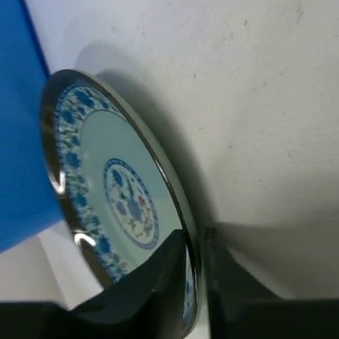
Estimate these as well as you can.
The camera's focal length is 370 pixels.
Query: which is nearer, the spot at 79,119 or the spot at 307,329
Result: the spot at 307,329
Query: camera to the spot at 124,72 distance pls
Result: 18.1 centimetres
Query: camera-to-spot at 27,209 minus camera-to-spot at 293,85?
Result: 15.7 centimetres
Query: what is distance of the spot at 207,223 to the camera
Result: 15.9 centimetres
Query: i need the depth for the spot at 69,296
Result: 63.0 centimetres
Query: Give the 3D distance separating the spot at 207,223 and the spot at 27,209.
Result: 14.7 centimetres
Query: How much distance lies between the spot at 124,72 and the spot at 79,119, point to point?
Result: 4.3 centimetres
